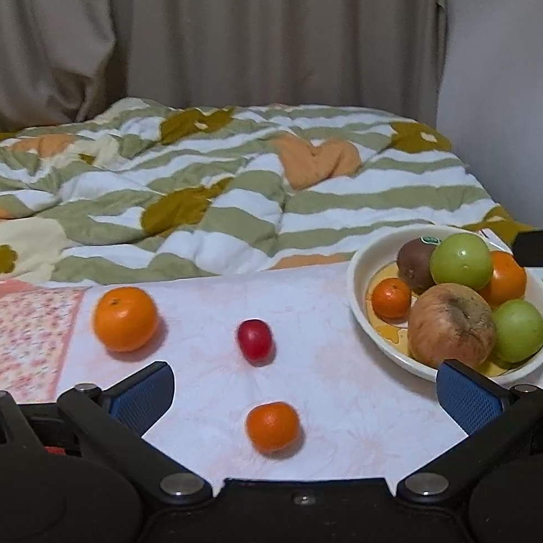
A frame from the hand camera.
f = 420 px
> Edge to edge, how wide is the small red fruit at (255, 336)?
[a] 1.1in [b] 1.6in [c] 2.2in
a
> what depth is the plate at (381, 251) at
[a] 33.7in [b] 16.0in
b
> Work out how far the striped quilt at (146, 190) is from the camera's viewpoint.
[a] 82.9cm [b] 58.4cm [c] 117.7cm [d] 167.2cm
a
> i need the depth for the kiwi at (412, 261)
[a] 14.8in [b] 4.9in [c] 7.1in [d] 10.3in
a
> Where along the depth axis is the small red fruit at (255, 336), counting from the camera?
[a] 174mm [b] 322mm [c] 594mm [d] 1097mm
b
